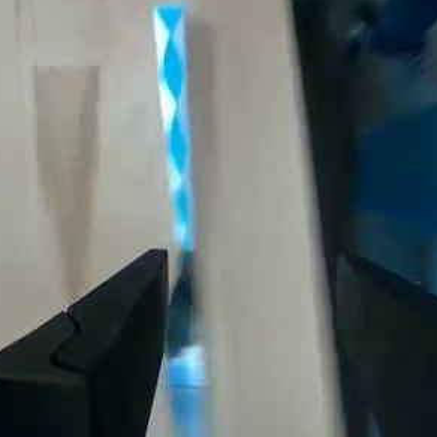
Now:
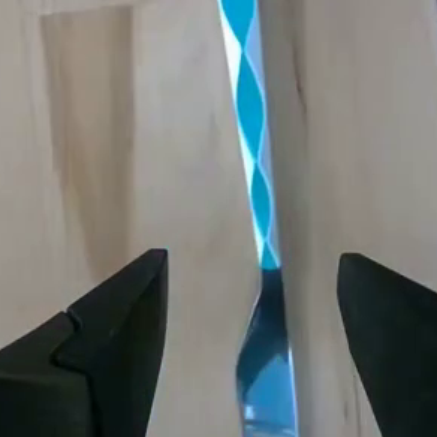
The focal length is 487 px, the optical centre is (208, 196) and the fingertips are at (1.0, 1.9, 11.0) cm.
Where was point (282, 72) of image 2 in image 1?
[200, 130]
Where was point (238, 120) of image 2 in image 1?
[169, 158]
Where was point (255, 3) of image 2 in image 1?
[183, 82]
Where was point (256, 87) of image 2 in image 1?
[183, 139]
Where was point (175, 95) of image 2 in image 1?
[126, 134]
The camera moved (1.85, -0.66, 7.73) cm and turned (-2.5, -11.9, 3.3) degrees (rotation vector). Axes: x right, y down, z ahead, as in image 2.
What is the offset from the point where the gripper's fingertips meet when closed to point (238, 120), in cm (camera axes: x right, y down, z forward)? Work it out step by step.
In image 1: (169, 158)
Lens distortion: small
Without the rotation = (169, 158) rotated by (2.5, 11.9, -3.3) degrees = (268, 136)
Shift in x = 268 − 238 = 30 px
Pixels from centre = 268 − 208 = 60 px
Depth = (focal length × move right − pixels from centre × move ahead) ÷ shift = (487 × 1.85 − 60 × 7.73) ÷ 30 = (900.95 − 463.8) ÷ 30 = 437.15 ÷ 30 = 14.6 cm
Right of the camera = (x − centre x) × depth ÷ focal length = (238 − 208) × 14.6 ÷ 487 = 0.9 cm
Down from the camera = (y − centre y) × depth ÷ focal length = (120 − 196) × 14.6 ÷ 487 = -2.3 cm
From the fingertips = (right, down, depth) − fingertips = (0.9, -2.3, 14.6) − (1.0, 1.9, 11.0) = (-0.1, -4.2, 3.6) cm
Between the fingers? no
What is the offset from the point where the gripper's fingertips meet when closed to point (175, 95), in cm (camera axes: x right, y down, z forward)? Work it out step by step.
In image 1: (126, 134)
Lens distortion: small
Without the rotation = (126, 134) rotated by (2.5, 11.9, -3.3) degrees = (224, 115)
Shift in x = 224 − 175 = 49 px
Pixels from centre = 224 − 208 = 16 px
Depth = (focal length × move right − pixels from centre × move ahead) ÷ shift = (487 × 1.85 − 16 × 7.73) ÷ 49 = (900.95 − 123.68) ÷ 49 = 777.27 ÷ 49 = 15.9 cm
Right of the camera = (x − centre x) × depth ÷ focal length = (175 − 208) × 15.9 ÷ 487 = -1.1 cm
Down from the camera = (y − centre y) × depth ÷ focal length = (95 − 196) × 15.9 ÷ 487 = -3.3 cm
From the fingertips = (right, down, depth) − fingertips = (-1.1, -3.3, 15.9) − (1.0, 1.9, 11.0) = (-2.1, -5.2, 4.9) cm
Between the fingers? no
